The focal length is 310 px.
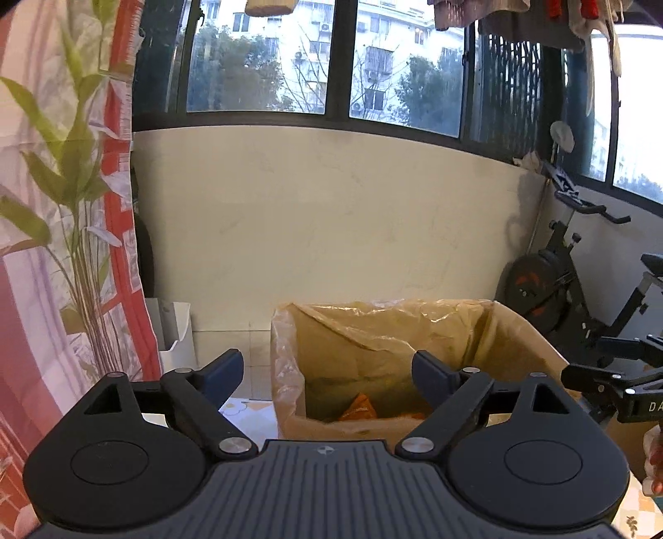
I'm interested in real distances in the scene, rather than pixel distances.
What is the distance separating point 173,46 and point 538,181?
7.045 ft

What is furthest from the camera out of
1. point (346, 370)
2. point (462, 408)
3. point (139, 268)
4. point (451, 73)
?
point (451, 73)

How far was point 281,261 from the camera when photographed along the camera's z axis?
1.400 m

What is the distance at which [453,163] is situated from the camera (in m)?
1.391

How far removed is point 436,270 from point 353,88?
1.042 m

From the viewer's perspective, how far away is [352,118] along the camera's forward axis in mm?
1345

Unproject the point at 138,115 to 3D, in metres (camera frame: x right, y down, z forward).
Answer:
(-0.877, -0.769, 1.091)

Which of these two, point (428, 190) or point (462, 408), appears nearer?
point (462, 408)

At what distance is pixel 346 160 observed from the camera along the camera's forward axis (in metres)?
1.289

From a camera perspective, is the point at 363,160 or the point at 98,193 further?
the point at 363,160

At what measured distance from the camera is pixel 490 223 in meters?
1.561

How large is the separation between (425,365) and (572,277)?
5.216 feet

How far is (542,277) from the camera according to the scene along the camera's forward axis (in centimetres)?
135.3

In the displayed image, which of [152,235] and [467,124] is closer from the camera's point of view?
[152,235]

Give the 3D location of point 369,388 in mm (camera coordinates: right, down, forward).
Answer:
(58, 147, 406)

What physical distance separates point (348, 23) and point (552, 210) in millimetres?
1538

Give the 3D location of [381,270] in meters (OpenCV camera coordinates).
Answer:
(0.275, -0.057, 1.538)

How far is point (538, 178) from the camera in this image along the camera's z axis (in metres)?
1.507

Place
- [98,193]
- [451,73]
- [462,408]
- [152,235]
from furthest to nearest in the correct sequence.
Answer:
[451,73]
[152,235]
[98,193]
[462,408]

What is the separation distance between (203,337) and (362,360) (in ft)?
4.110

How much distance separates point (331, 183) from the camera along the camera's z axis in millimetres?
1315

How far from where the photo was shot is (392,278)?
157.1 cm

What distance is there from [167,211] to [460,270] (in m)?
1.539
